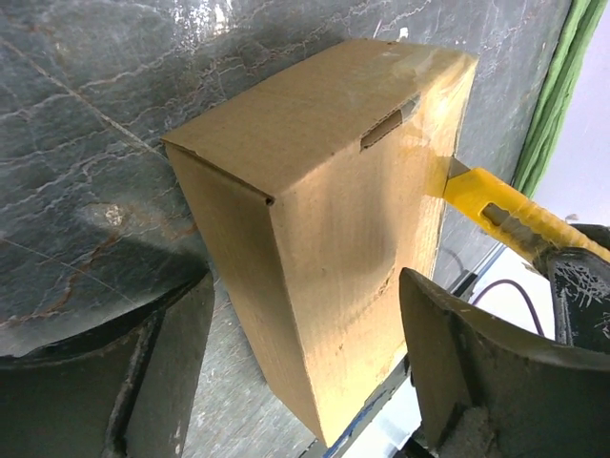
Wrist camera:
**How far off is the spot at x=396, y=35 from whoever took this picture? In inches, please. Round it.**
7 in or so.

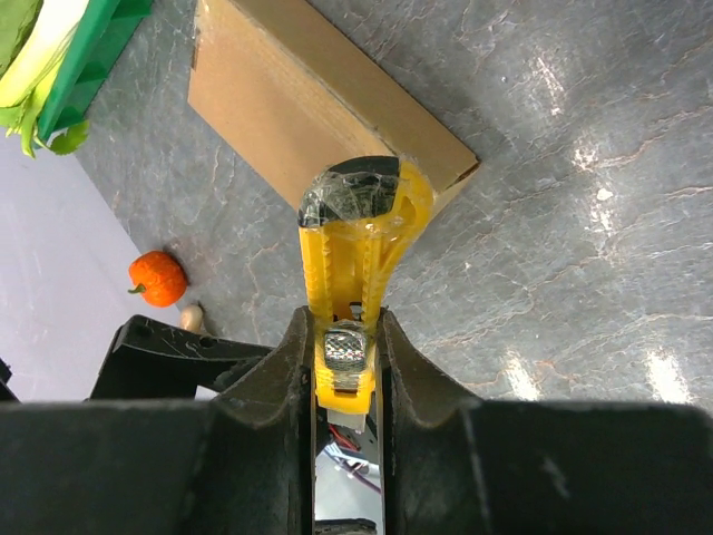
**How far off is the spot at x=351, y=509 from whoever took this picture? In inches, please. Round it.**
27 in or so.

